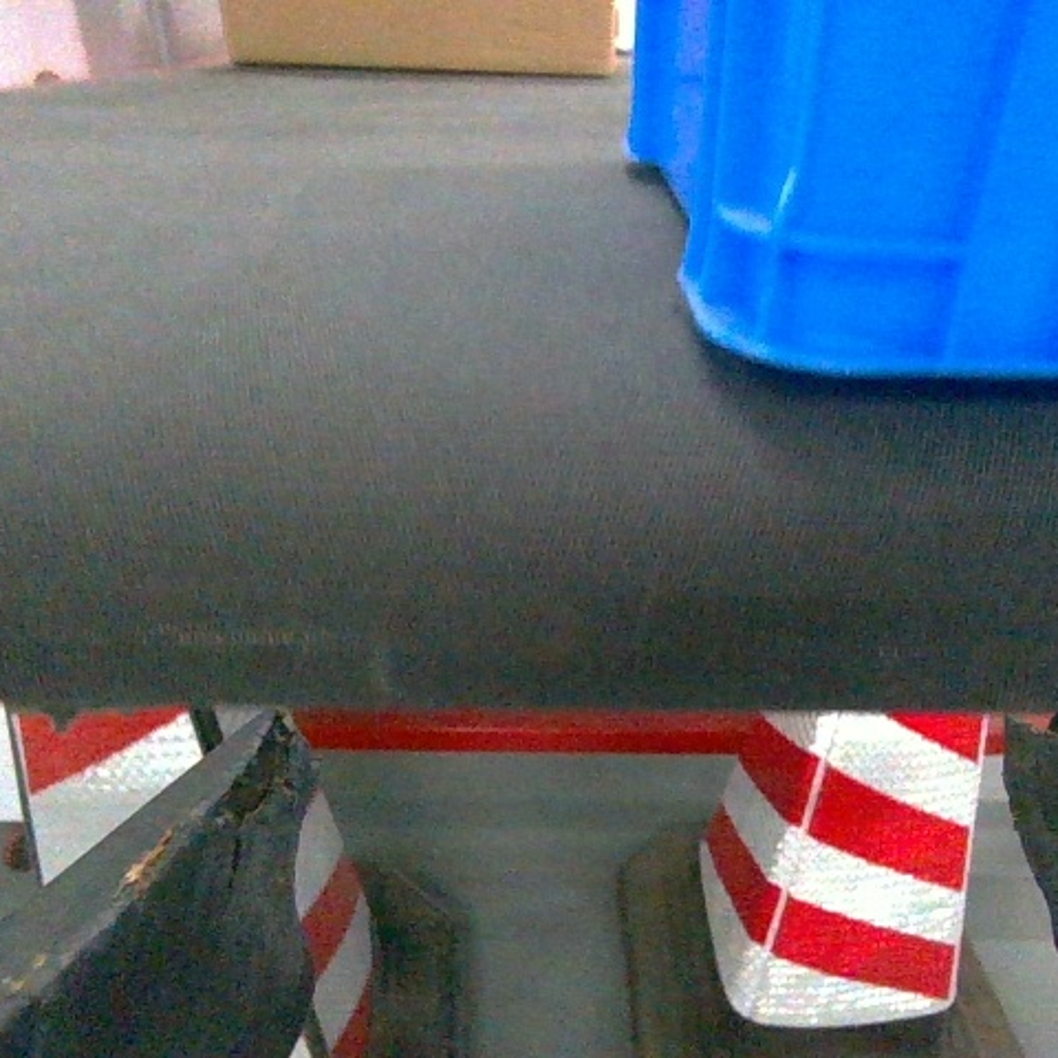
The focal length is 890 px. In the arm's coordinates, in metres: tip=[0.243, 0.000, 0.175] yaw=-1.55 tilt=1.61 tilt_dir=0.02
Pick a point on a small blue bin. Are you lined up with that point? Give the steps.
Small blue bin: pixel (968, 188)
Where the gripper would land, going straight down: (669, 777)
Offset right in the picture ≈ 0.062 m
Offset up in the picture ≈ 0.102 m
Picture right, in the arm's axes = (cos(yaw), sin(yaw)) = (cos(-1.55), sin(-1.55)) = (0.021, -1.000)
Picture up, in the arm's axes = (-sin(yaw), cos(yaw)) = (1.000, 0.021)
Move = offset right * picture right + offset up * picture up = 0.062 * (0.021, -1.000) + 0.102 * (1.000, 0.021) = (0.103, -0.060) m
New position = tip + move = (0.243, 0.000) + (0.103, -0.060) = (0.346, -0.060) m
Length of the move = sqrt(0.103^2 + (-0.060)^2) = 0.119 m
Lined up (within 0.02 m)? 0.119 >= 0.02, so no
